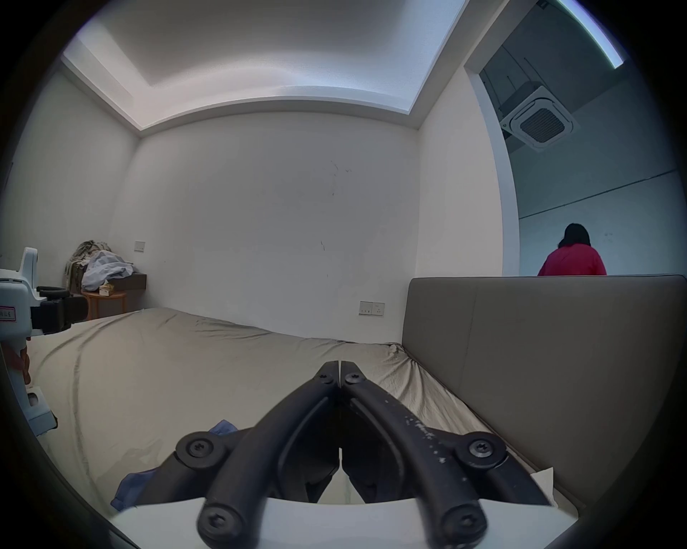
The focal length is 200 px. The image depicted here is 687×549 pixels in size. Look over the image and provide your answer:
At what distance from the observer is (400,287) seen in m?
1.416

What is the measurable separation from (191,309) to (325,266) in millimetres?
1137

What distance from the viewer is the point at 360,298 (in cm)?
139.5

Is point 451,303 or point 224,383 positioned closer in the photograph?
point 224,383

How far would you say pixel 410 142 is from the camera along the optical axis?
1.451 m

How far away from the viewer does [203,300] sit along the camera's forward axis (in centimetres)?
131.0

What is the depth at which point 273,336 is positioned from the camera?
4.090 ft

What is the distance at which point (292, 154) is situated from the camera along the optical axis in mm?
1380

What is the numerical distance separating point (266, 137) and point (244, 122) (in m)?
0.353

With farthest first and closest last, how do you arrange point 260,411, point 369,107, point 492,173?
point 369,107
point 492,173
point 260,411

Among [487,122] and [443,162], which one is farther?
[443,162]

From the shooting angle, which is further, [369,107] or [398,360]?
[369,107]

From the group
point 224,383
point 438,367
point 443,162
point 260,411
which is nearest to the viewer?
point 260,411

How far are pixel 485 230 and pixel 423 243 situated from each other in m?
0.630

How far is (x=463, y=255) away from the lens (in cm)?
86.0

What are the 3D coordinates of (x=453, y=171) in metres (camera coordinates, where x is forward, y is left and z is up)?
(0.949, -0.622, 0.594)

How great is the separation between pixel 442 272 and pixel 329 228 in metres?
0.801

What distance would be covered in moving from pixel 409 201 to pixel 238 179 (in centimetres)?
135.5

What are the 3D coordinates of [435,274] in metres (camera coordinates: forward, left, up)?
(1.110, -0.539, 0.003)

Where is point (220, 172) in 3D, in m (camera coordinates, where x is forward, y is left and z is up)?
(1.334, 1.021, 0.852)

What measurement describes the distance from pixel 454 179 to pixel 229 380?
4.728ft

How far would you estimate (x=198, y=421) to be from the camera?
0.357m

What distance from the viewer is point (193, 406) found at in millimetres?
409
